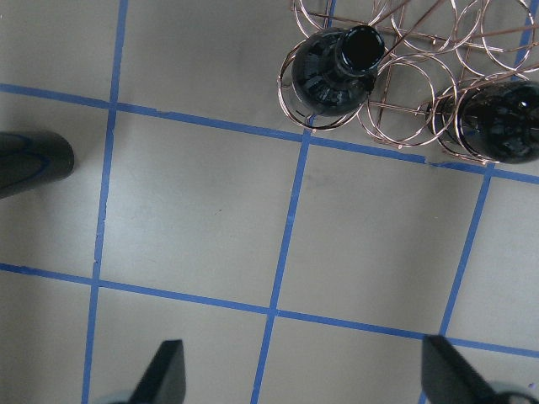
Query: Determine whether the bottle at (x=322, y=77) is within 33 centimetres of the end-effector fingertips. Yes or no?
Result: yes
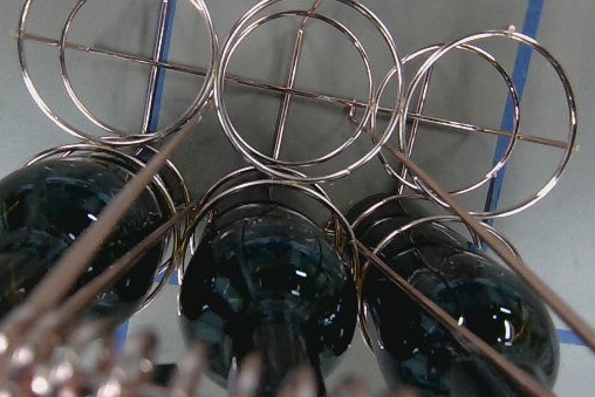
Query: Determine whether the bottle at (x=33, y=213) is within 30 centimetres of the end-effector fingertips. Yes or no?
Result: yes
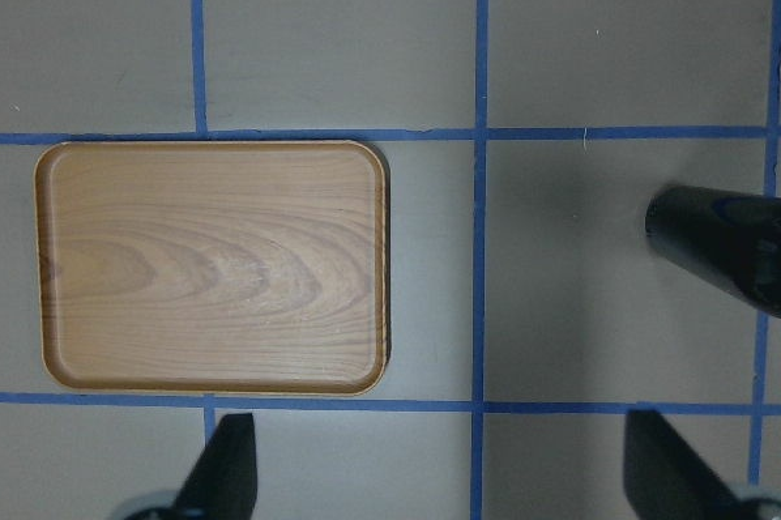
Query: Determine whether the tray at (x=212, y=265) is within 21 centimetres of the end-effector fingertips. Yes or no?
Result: no
